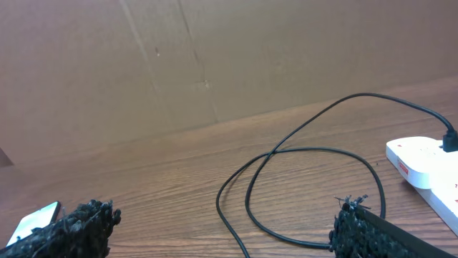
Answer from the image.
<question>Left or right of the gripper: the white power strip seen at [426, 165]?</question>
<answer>right</answer>
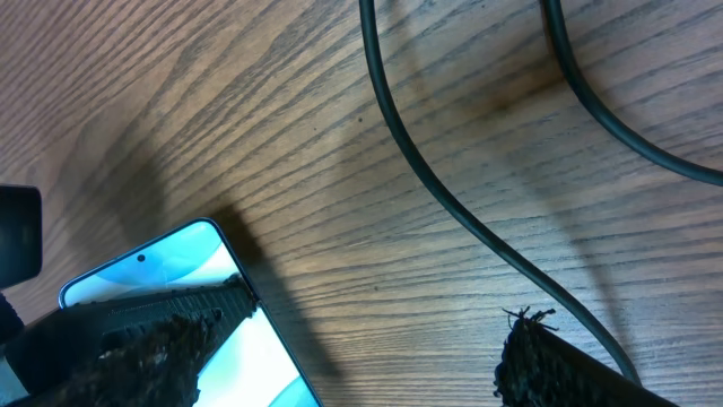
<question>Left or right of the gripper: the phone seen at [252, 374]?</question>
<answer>left</answer>
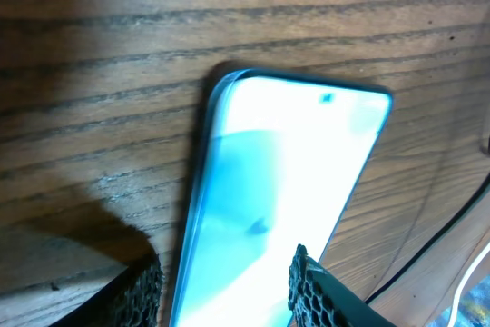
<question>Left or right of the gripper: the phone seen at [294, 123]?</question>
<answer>right</answer>
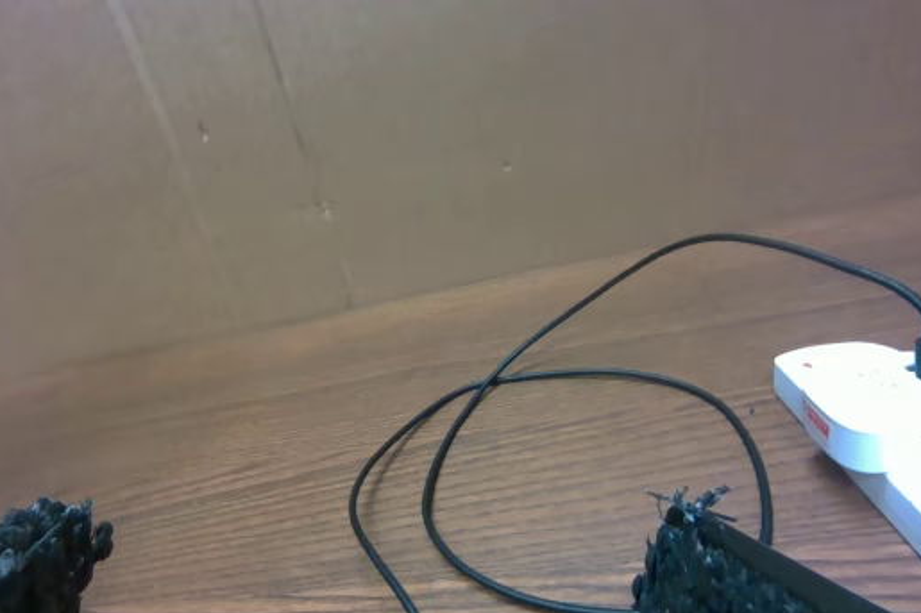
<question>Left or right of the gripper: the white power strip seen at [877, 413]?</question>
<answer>right</answer>
